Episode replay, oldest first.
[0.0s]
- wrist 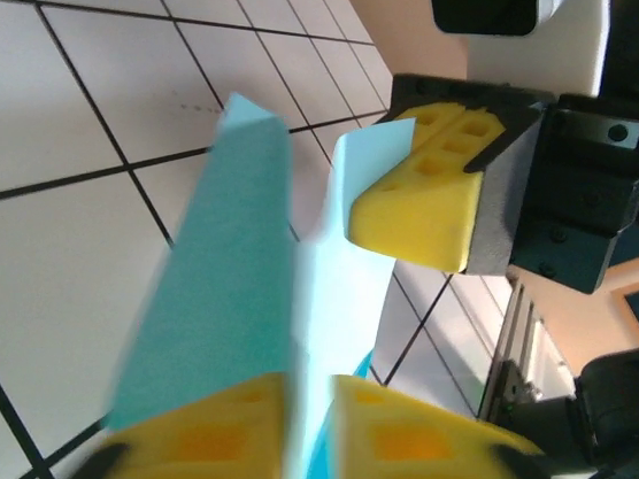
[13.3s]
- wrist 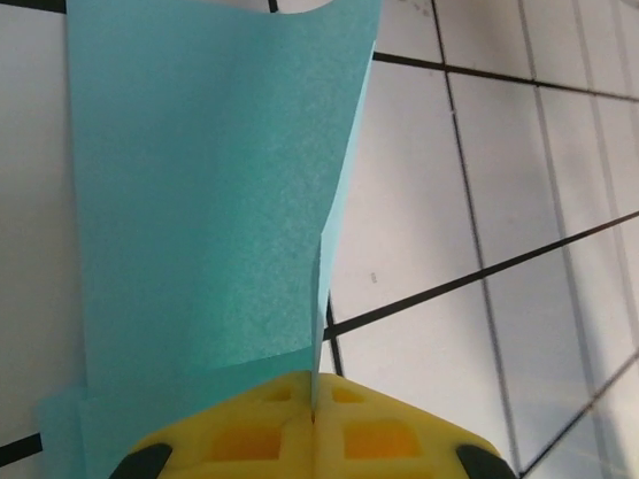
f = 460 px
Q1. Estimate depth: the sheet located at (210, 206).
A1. About 13.0 centimetres.

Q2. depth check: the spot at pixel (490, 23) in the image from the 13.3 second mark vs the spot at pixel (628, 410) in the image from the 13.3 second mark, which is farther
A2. The spot at pixel (628, 410) in the image from the 13.3 second mark.

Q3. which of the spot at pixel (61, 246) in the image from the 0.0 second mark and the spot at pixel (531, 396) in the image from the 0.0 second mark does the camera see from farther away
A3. The spot at pixel (531, 396) in the image from the 0.0 second mark.

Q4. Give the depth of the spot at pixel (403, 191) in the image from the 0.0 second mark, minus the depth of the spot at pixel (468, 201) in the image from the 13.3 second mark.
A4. -8.3 centimetres.

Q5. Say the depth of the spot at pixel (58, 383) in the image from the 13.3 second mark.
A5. About 9.9 centimetres.

